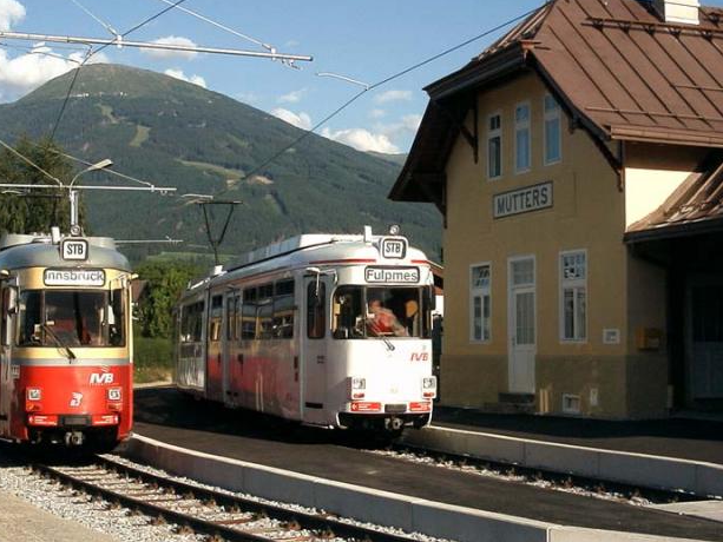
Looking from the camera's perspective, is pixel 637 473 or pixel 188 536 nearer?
pixel 188 536

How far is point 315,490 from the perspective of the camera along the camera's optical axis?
582 inches

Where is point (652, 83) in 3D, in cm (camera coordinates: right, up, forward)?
(568, 367, 2534)

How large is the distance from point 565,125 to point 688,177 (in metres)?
2.83

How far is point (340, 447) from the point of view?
21.3m

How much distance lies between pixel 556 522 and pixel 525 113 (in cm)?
1612

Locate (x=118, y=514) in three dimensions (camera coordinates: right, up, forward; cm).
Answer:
(-282, -282, 1506)

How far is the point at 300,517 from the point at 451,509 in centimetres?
193

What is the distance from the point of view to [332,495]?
1439 centimetres

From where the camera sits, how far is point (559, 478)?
55.0 ft

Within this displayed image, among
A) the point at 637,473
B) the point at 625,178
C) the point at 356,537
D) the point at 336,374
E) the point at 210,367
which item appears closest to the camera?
the point at 356,537

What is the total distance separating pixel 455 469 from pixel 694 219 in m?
6.49

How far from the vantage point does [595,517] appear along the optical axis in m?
13.1

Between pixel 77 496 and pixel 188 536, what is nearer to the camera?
pixel 188 536

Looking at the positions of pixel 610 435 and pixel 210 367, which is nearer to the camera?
pixel 610 435

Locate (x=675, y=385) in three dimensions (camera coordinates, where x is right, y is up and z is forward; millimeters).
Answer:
(5775, -2117, 23894)

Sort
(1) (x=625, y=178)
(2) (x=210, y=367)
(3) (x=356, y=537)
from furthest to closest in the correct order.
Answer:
(2) (x=210, y=367) → (1) (x=625, y=178) → (3) (x=356, y=537)

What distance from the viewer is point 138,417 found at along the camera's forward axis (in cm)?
3042

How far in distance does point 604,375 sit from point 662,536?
525 inches

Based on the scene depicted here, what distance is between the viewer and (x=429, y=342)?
2027cm

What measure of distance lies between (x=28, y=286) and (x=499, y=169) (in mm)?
13134

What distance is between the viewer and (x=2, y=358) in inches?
748

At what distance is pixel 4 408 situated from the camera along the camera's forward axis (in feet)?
62.3
